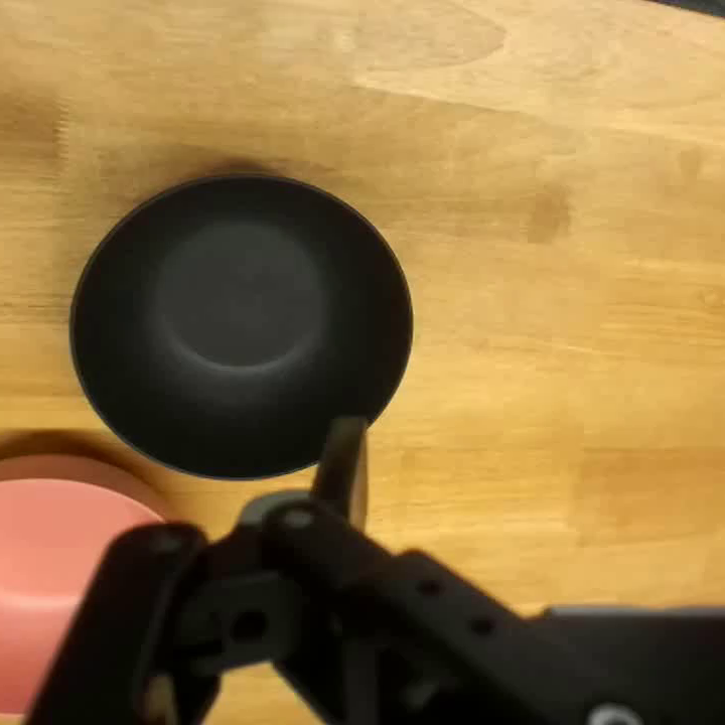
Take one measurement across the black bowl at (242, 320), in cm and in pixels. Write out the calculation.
Actual span ≈ 17.0 cm
Edges: (70, 327), (411, 327)
Span in the image = 411 - 70 = 341 px
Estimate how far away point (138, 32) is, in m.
0.362
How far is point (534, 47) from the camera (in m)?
0.419
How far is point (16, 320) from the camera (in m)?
0.406
